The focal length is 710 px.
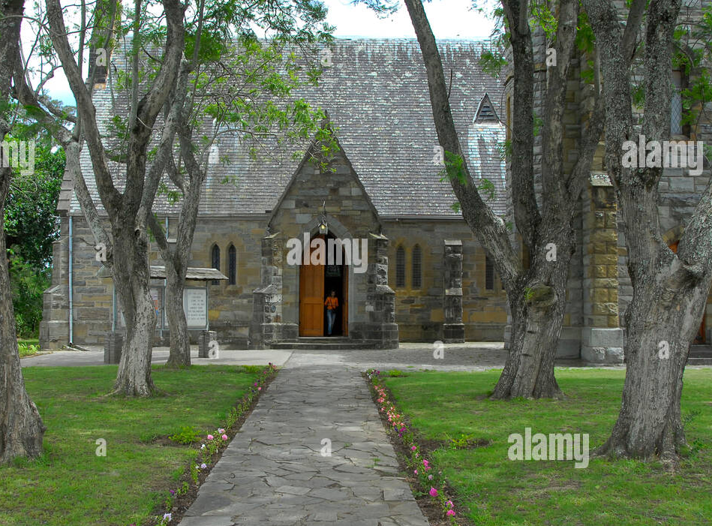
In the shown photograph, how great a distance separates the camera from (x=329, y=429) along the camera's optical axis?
9.68 meters

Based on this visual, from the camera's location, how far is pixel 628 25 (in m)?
9.91

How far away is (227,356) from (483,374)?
7966mm

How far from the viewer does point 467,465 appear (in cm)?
739

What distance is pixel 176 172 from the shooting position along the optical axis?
16.8 metres

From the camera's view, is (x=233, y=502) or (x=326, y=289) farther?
(x=326, y=289)

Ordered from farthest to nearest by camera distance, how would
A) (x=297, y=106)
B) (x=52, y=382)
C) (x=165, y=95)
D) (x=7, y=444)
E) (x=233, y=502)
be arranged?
(x=297, y=106) → (x=52, y=382) → (x=165, y=95) → (x=7, y=444) → (x=233, y=502)

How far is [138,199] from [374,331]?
12847 mm

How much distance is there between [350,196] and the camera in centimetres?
2354

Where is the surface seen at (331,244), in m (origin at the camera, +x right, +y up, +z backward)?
(-0.87, 0.62, -24.85)

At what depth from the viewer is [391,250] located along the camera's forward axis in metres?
27.7

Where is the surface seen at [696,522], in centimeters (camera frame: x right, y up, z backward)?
(262, -200, -552)

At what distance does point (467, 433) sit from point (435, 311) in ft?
60.8

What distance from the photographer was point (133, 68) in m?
11.9

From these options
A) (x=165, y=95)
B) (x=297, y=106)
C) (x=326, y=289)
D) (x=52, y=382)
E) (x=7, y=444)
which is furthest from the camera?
(x=326, y=289)

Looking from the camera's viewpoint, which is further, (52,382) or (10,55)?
(52,382)

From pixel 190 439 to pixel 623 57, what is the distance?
6676mm

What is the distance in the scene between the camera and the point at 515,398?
11.8 metres

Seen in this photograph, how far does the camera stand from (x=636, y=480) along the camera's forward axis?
6.72 meters

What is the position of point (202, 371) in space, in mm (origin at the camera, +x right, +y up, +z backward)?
(-3531, -2497, -16134)

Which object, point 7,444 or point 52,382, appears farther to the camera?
point 52,382

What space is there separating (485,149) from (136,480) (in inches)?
988

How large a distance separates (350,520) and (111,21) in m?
9.14
